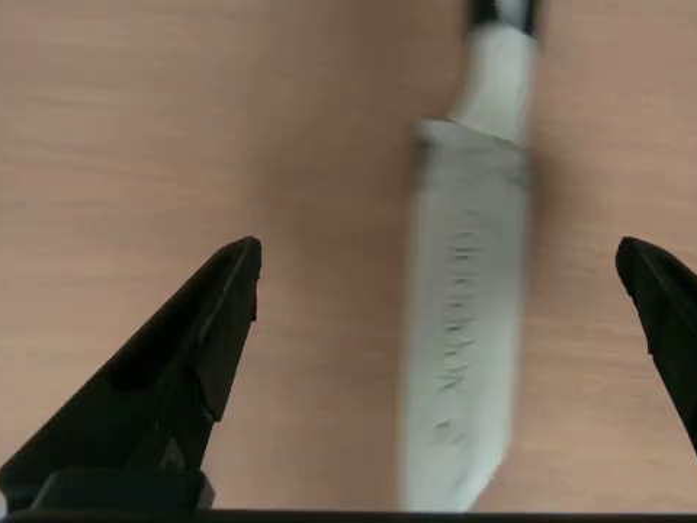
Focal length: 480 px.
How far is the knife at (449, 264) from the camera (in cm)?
21.0
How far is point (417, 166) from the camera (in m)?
0.21
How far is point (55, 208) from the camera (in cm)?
20.8
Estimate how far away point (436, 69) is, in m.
0.22
